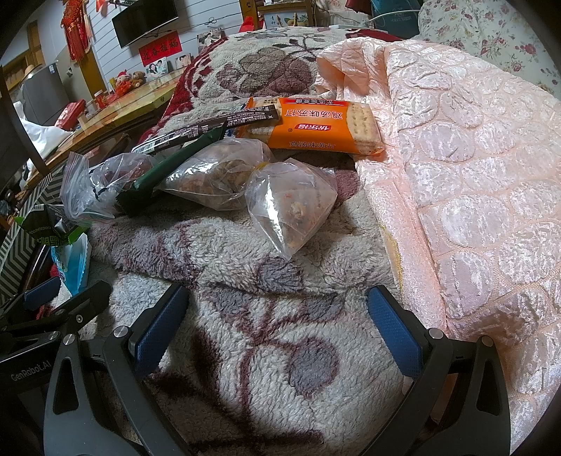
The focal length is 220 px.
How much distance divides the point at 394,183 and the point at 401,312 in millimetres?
88

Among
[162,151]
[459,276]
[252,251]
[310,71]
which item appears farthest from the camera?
[310,71]

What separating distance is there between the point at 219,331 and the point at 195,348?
0.60 inches

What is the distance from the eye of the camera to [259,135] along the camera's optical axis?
154mm

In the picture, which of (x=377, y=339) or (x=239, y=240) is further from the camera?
(x=239, y=240)

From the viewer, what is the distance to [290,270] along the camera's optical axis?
0.101 metres

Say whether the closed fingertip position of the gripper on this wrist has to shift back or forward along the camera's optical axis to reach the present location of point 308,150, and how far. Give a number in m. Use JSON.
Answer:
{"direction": "forward", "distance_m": 0.048}

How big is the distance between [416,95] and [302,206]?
11.0 cm

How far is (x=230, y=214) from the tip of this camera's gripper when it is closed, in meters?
0.056

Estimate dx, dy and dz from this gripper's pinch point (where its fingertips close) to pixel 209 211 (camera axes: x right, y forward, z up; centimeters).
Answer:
(-4.7, 0.9, 4.8)

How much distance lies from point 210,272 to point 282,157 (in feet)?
0.375

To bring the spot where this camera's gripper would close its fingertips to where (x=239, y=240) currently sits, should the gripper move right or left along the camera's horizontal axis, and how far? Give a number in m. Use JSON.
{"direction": "left", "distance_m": 0.022}

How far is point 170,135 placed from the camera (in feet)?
0.498

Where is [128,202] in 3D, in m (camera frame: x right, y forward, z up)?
(-0.097, 0.115, 0.017)

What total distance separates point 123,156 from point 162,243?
0.264 feet

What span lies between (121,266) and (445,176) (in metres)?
0.200

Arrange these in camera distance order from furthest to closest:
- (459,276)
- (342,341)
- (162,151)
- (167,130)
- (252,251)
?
1. (167,130)
2. (162,151)
3. (252,251)
4. (342,341)
5. (459,276)

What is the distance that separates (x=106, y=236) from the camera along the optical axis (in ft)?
0.395

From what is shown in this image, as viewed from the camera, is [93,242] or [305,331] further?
[93,242]

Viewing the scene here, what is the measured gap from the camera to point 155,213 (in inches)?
5.37

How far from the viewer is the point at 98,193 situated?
0.352ft

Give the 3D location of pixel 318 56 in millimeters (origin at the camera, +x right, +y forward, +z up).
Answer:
(47, 185, 197)

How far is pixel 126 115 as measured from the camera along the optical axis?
40.3 cm

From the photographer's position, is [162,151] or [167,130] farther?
[167,130]

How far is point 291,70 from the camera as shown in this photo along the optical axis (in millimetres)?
294

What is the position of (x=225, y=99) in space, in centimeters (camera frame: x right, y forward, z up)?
(-9.2, 32.1, 22.7)

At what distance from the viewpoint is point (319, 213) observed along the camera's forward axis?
103mm
